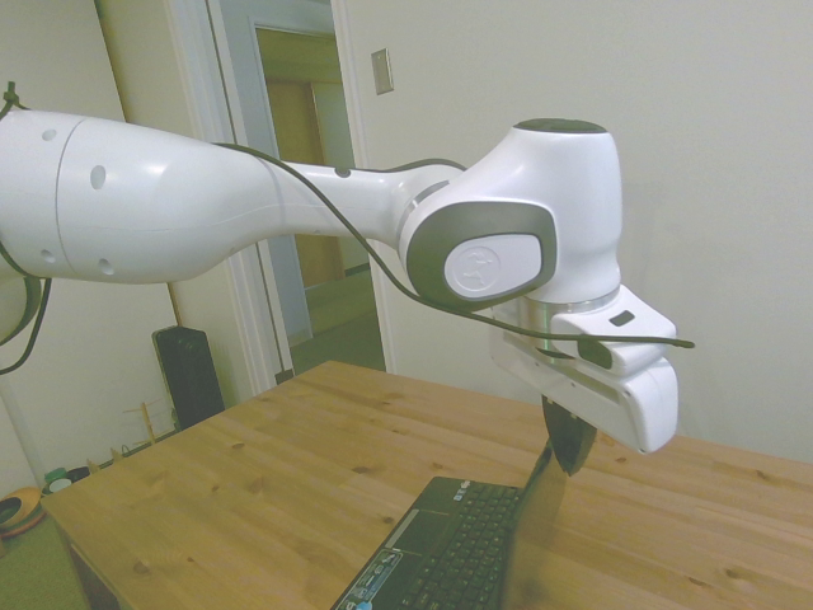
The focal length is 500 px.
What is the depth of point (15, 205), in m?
0.286
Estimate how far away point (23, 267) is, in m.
0.314
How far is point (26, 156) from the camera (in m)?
0.286
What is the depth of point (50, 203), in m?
0.288
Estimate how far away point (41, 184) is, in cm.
28.6
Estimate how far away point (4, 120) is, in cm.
29.6
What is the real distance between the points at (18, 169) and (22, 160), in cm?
0.6
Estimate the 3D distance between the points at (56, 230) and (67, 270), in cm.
3.0
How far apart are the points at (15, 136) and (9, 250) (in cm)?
6.8
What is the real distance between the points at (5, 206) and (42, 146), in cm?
4.0
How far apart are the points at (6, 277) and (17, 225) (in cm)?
6.4
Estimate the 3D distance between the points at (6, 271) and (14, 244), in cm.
3.2
